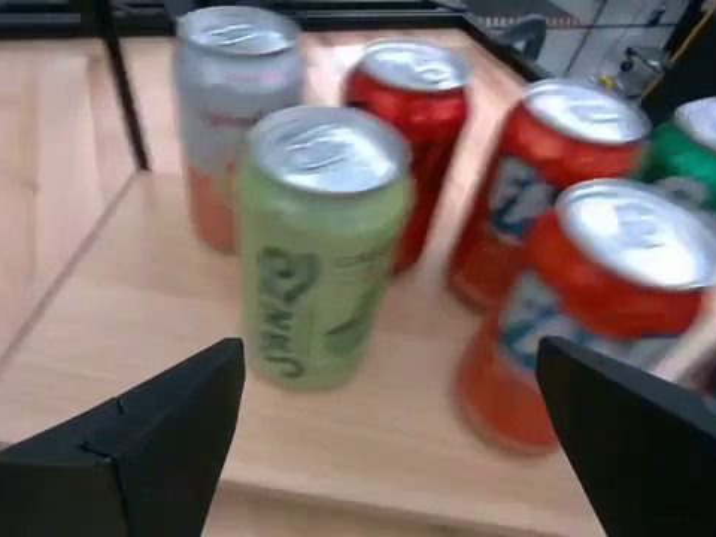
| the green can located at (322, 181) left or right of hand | left |
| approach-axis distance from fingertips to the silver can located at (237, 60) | 0.140m |
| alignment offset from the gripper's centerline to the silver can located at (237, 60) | 0.062m left; 0.069m up |
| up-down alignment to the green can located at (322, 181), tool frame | 0.028m up |
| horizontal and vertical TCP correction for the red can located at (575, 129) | 0.085m right; 0.041m up |
